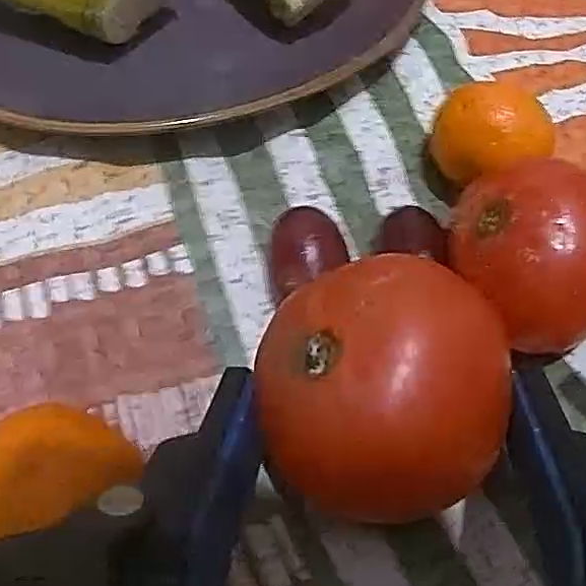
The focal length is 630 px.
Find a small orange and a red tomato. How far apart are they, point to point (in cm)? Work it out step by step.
Small orange: pixel (491, 130), depth: about 15.9 cm
Red tomato: pixel (387, 402), depth: about 9.5 cm
Gap in the image plane: about 5.9 cm
Depth gap = 15.9 - 9.5 = 6.4 cm
Total distance = sqrt(gap in the image plane^2 + depth gap^2) = sqrt(5.9^2 + 6.4^2) = 8.7 cm
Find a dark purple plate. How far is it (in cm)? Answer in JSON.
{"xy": [224, 57], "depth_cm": 18.4}
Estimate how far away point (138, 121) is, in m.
0.152
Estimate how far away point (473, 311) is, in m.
0.110
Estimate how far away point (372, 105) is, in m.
0.185
